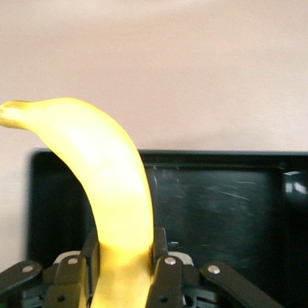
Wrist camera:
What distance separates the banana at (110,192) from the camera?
129 mm

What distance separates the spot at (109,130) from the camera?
132 mm

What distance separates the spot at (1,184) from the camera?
354 mm

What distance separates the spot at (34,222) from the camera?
263 mm

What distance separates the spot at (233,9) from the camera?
364 mm

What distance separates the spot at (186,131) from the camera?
351 mm

